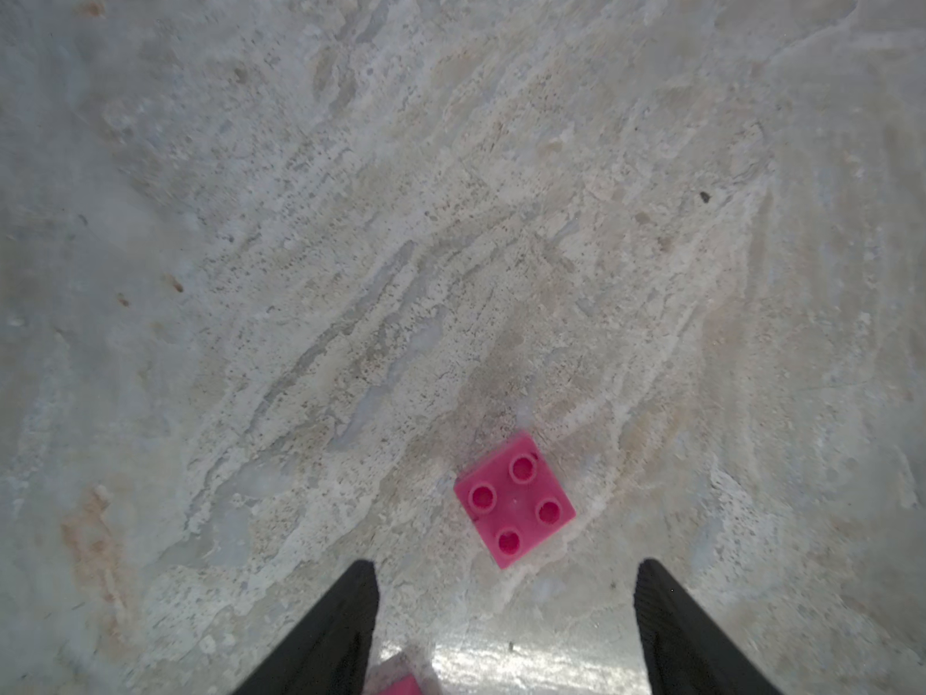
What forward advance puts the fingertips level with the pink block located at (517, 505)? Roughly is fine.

about 3 cm

